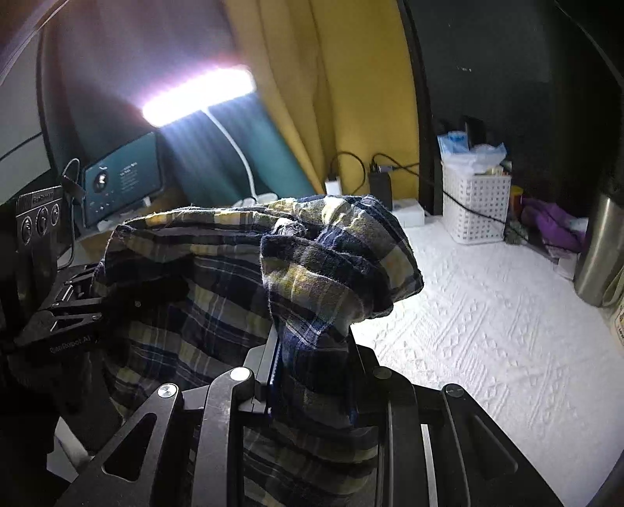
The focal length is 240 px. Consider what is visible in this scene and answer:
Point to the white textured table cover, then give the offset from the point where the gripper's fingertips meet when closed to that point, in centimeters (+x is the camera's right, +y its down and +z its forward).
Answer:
(488, 332), offset (19.6, 3.5, 7.7)

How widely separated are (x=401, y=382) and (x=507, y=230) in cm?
37.8

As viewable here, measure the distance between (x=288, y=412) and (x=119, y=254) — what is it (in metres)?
0.142

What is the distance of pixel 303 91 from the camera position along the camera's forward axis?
12.47 inches

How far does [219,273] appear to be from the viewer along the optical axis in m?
0.142

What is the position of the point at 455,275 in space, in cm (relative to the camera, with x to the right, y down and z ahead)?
(19.8, 1.1, 28.5)

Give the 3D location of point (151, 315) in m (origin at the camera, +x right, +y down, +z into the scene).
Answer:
(-0.114, 0.035, 0.144)

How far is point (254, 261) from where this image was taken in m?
0.136

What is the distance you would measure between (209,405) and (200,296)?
0.099 meters

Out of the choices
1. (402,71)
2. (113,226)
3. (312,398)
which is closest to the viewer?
(312,398)

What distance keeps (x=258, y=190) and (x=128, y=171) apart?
12.68 inches

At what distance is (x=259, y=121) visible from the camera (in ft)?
1.010

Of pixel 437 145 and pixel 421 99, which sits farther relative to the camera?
pixel 437 145

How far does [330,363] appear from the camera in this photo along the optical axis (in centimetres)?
8.3

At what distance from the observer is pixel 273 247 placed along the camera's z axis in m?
0.097

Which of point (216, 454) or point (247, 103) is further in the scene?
point (247, 103)

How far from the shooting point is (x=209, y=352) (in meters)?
0.140

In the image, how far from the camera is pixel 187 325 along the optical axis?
149mm

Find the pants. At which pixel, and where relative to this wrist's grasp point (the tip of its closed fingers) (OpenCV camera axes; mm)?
(304,273), offset (-3, -34, -38)
